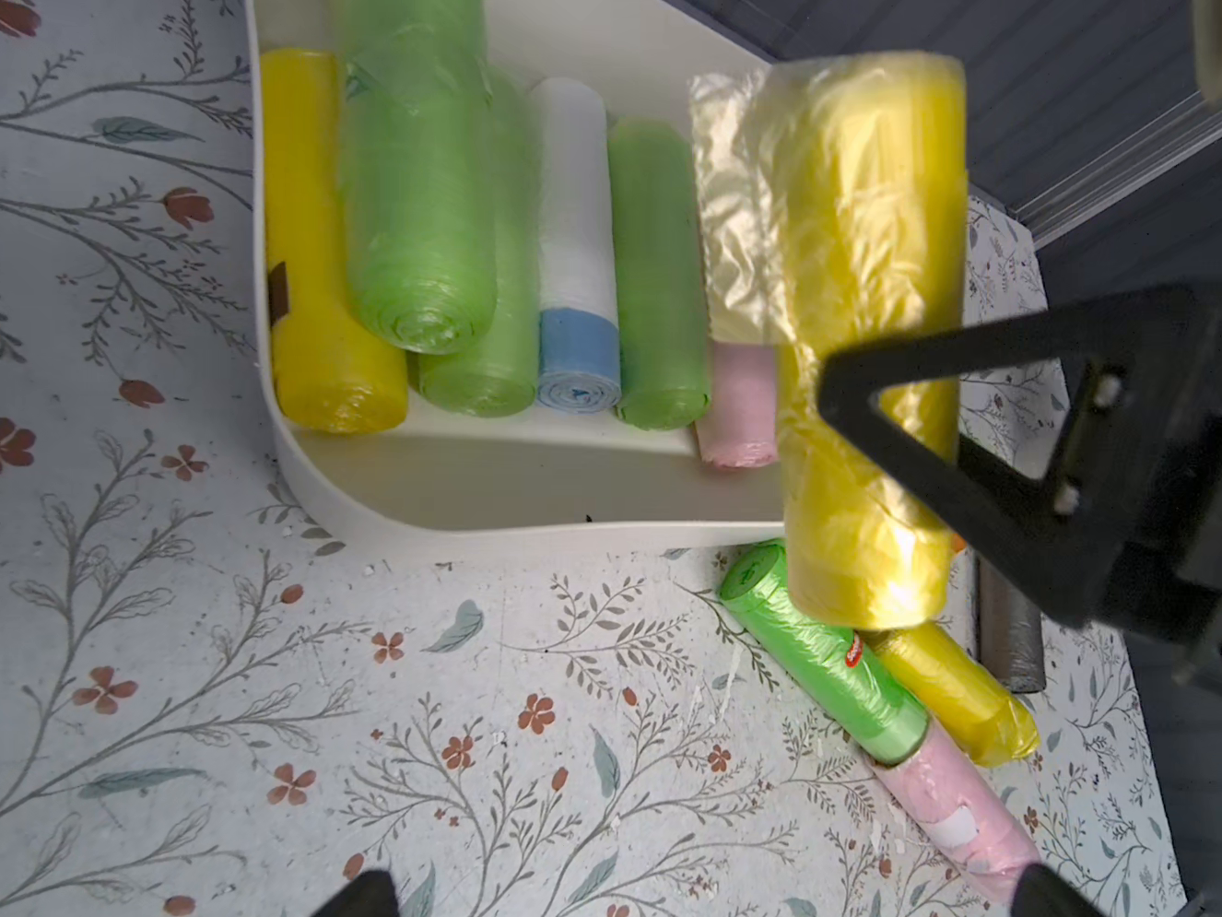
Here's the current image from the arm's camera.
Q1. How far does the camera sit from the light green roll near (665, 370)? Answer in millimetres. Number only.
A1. 300

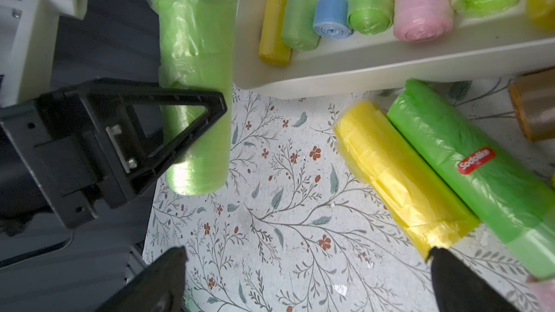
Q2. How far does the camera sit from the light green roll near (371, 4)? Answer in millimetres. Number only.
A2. 239

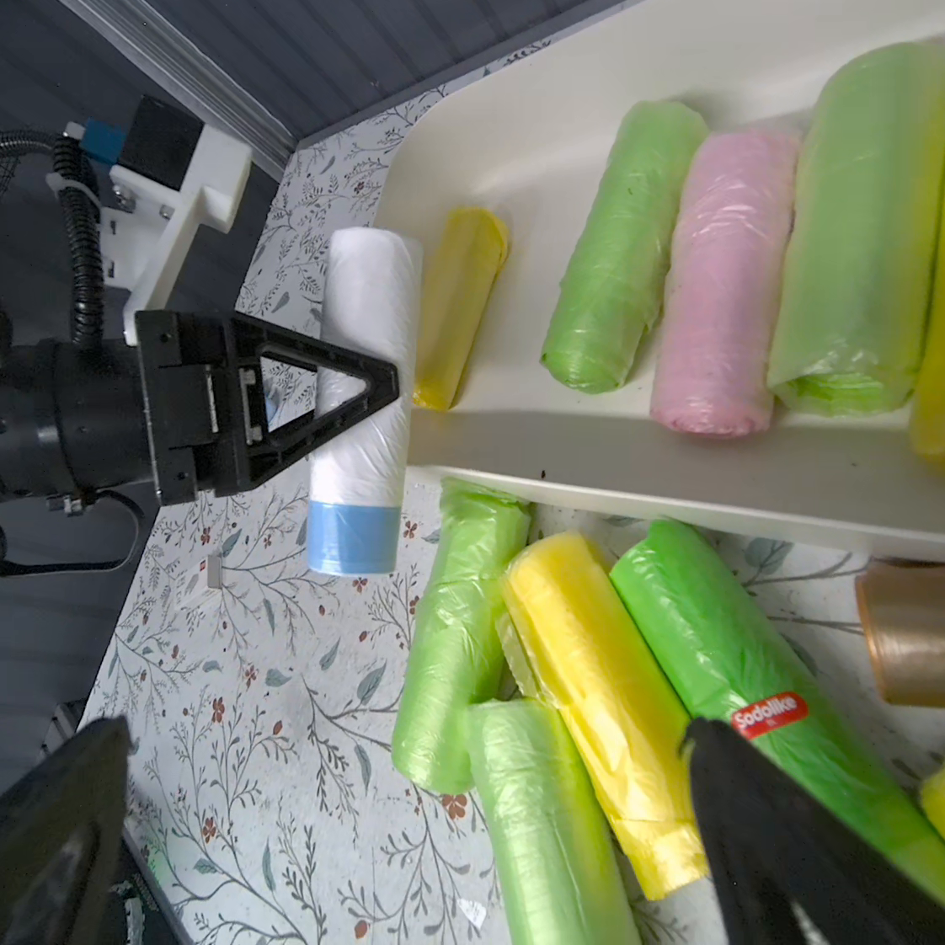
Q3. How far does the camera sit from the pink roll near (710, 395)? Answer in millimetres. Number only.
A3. 245

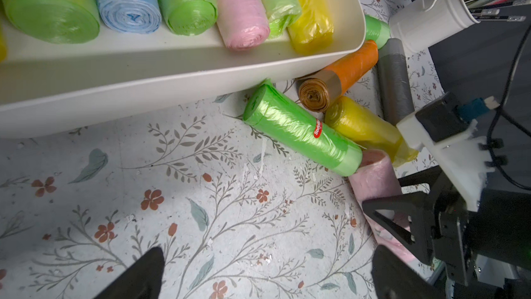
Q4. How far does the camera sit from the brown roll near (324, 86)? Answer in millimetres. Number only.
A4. 243

